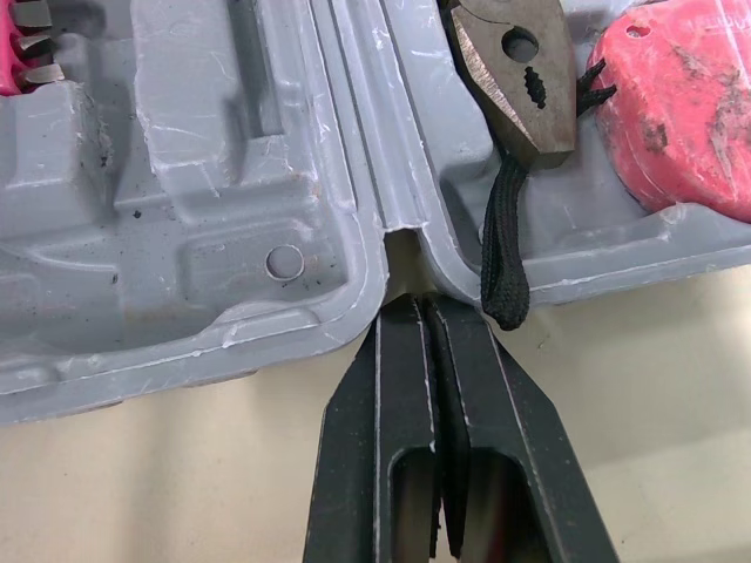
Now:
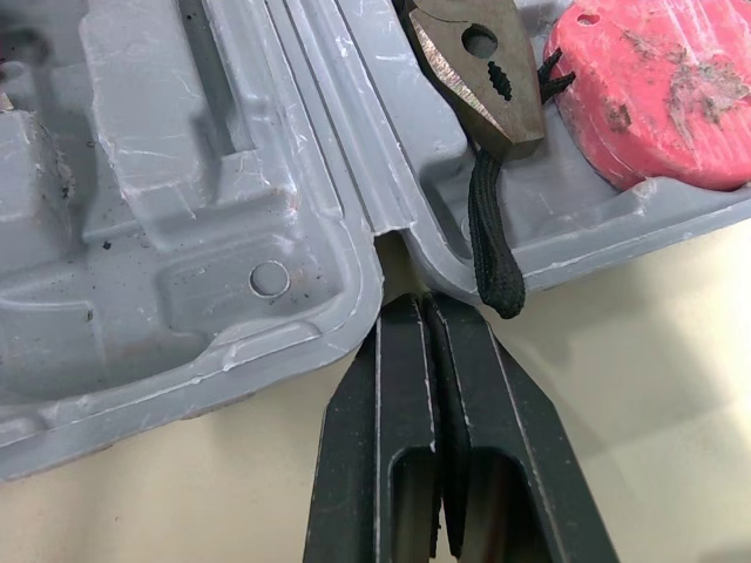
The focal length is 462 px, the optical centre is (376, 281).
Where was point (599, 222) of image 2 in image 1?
moved
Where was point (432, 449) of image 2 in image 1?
on the gripper
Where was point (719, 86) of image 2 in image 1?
out of view
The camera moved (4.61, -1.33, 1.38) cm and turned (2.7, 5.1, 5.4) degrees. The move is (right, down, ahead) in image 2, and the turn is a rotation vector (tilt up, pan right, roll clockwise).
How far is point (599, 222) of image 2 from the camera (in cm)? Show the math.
Match in image 1: it moved, so can't triangulate
Estimated depth: about 9.2 cm
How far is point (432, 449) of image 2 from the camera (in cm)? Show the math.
Match in image 1: it moves with the camera, so can't triangulate
Estimated depth: about 5.8 cm
